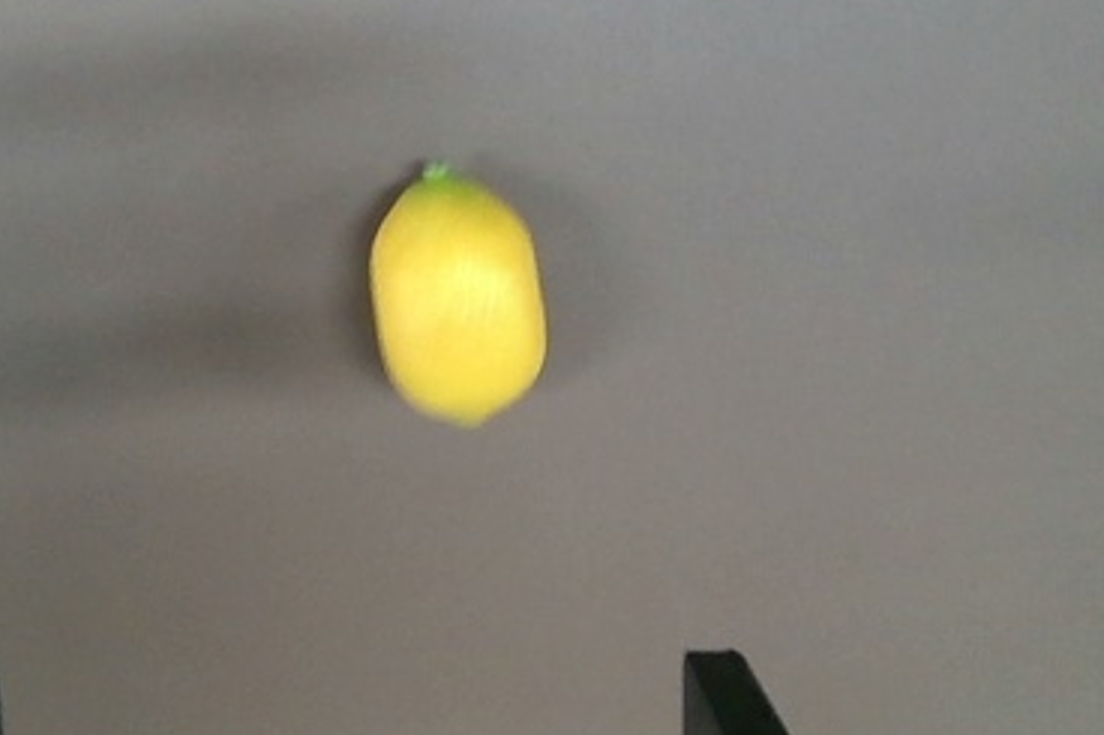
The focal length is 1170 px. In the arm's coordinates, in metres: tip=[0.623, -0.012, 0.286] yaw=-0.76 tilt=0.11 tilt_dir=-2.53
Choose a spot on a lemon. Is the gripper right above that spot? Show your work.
Lemon: pixel (460, 301)
Spot straight below the gripper: (397, 263)
Gap right in the picture: about 0.021 m
Gap up in the picture: about -0.012 m
Picture right, in the arm's axes = (cos(yaw), sin(yaw)) = (cos(-0.76), sin(-0.76)) = (0.725, -0.689)
Picture up, in the arm's axes = (-sin(yaw), cos(yaw)) = (0.689, 0.725)
Move = gap right * picture right + gap up * picture up = 0.021 * (0.725, -0.689) + (-0.012) * (0.689, 0.725) = (0.007, -0.023) m
Target = tip + move = (0.623, -0.012) + (0.007, -0.023) = (0.630, -0.035) m
Length of the move = sqrt(0.007^2 + (-0.023)^2) = 0.024 m
Lined up (within 0.02 m)? 0.024 >= 0.02, so no
